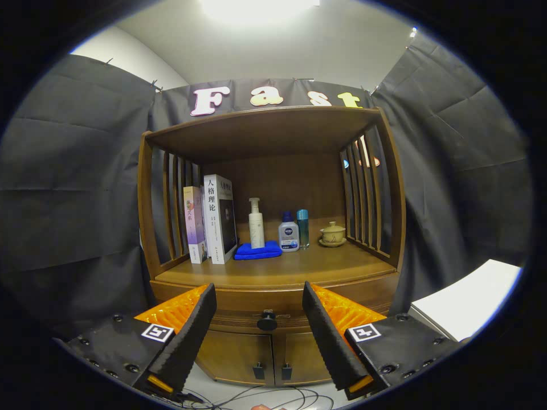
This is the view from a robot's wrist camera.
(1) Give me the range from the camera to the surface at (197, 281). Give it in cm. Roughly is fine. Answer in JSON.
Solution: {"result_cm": 34}
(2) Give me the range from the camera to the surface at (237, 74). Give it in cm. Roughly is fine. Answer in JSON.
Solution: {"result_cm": 191}
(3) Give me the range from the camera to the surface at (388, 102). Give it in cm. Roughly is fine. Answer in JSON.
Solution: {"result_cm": 115}
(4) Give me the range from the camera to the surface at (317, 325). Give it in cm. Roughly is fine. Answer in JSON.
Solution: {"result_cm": 9}
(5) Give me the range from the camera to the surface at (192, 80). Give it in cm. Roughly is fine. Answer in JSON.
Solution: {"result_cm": 209}
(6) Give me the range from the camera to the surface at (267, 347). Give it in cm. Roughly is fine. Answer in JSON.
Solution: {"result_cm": 28}
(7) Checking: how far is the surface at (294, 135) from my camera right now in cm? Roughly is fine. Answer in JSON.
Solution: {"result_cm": 48}
